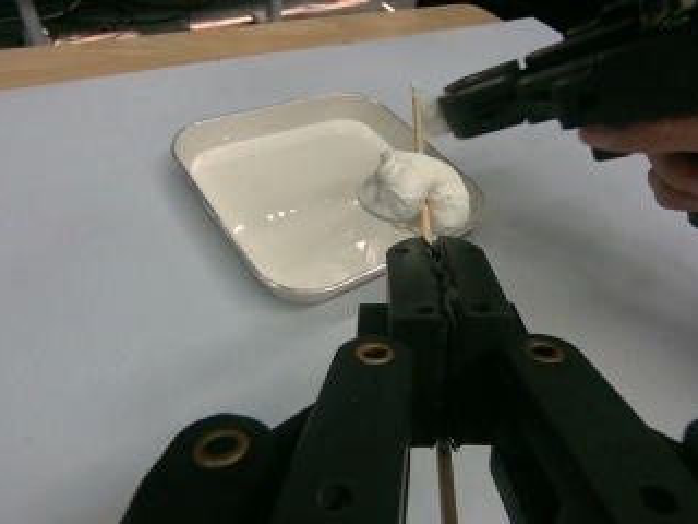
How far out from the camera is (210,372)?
0.21 m

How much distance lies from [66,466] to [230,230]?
11.8 cm

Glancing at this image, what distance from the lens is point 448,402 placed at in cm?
8.3

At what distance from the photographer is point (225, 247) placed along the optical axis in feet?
0.85

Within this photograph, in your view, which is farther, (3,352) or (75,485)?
(3,352)

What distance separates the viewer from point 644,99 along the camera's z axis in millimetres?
168

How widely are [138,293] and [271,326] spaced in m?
0.07

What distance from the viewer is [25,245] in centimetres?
24.4

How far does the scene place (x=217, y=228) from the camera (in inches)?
10.54

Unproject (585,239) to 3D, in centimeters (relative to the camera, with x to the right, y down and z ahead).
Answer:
(15.7, -1.5, 30.2)

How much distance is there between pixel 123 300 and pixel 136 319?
14 millimetres

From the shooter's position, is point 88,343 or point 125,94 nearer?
point 88,343

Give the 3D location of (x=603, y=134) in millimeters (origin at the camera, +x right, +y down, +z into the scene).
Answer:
(106, -53, 189)

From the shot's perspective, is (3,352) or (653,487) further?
(3,352)

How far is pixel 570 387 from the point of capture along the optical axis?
0.06m

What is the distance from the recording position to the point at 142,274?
0.24 metres

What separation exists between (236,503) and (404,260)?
0.06 metres

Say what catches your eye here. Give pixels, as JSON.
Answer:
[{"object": "thin wooden skewer", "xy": [419, 125]}]
